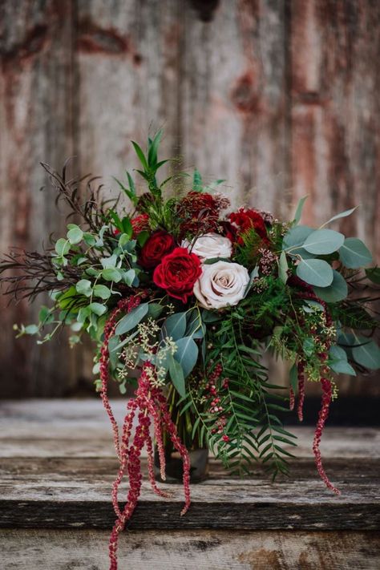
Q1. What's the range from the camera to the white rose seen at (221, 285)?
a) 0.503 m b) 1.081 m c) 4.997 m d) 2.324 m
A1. b) 1.081 m

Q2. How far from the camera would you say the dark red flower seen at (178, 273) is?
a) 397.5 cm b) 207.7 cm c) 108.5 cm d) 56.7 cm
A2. c) 108.5 cm

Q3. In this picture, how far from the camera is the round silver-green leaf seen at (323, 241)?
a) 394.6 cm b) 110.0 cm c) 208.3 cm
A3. b) 110.0 cm

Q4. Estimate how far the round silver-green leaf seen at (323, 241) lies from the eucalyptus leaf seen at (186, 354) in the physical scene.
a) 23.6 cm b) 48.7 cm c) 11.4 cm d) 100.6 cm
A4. a) 23.6 cm

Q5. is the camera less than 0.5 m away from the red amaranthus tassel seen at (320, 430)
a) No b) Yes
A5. a) No

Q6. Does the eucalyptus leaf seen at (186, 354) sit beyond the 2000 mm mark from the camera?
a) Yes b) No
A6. b) No

